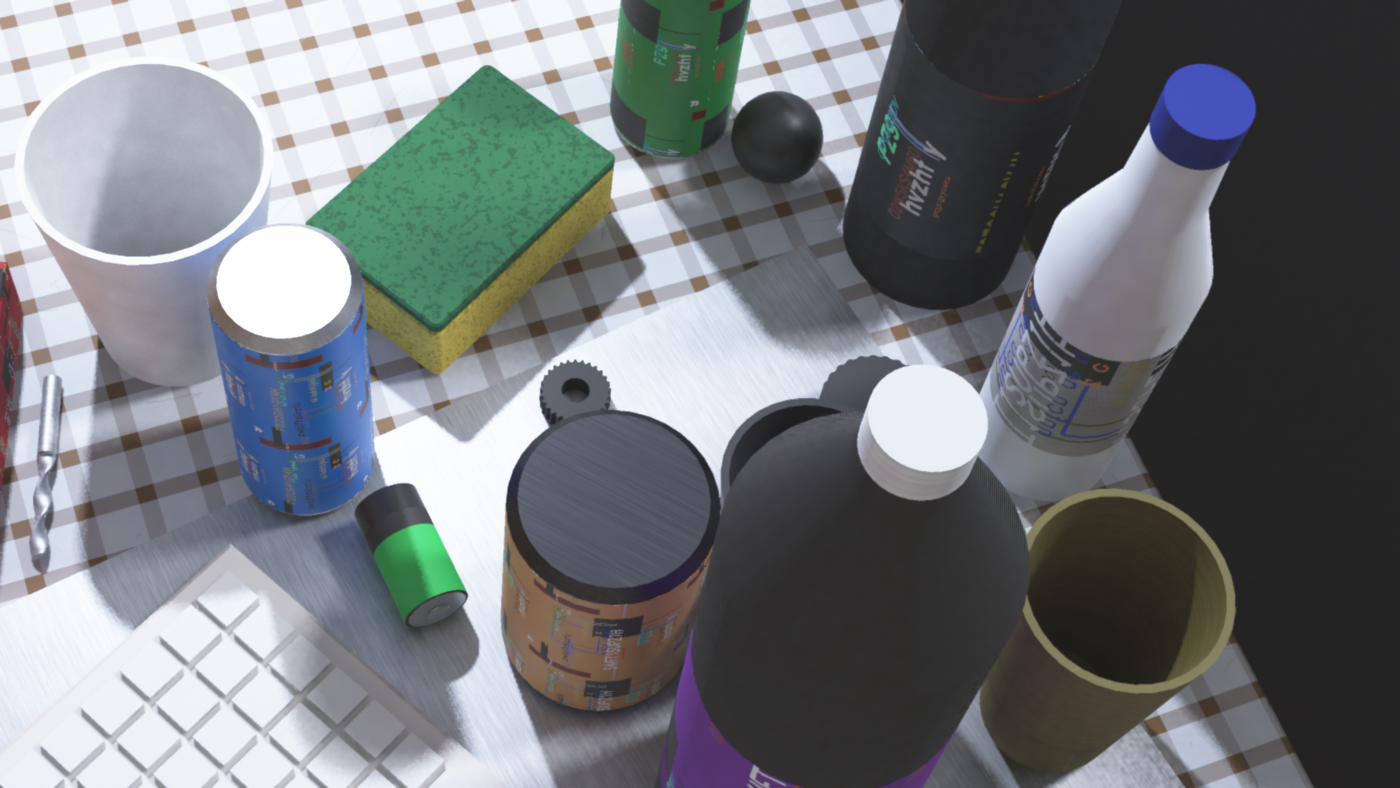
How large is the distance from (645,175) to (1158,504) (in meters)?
0.293

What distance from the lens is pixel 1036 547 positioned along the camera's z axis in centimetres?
75.5

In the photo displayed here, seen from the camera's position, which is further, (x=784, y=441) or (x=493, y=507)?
(x=493, y=507)

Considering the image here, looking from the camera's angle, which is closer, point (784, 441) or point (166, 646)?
point (784, 441)

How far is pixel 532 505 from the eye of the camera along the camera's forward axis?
0.732 meters

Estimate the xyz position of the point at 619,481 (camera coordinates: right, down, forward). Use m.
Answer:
(-0.028, 0.030, 0.739)

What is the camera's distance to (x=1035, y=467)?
0.855 meters

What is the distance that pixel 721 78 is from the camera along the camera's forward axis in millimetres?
897

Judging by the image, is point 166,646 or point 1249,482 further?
point 1249,482

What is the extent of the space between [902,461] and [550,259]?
1.304ft

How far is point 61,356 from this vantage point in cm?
86.6

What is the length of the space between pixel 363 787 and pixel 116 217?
253mm

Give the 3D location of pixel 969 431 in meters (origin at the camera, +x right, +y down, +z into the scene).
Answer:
(0.066, 0.009, 0.530)

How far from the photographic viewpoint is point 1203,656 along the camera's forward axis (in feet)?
2.408

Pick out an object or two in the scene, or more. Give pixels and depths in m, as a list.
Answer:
- ball [777,137]: 0.908 m

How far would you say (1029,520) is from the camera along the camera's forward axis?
2.863 ft

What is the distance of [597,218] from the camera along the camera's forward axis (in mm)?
915

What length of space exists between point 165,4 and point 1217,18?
1.943 ft
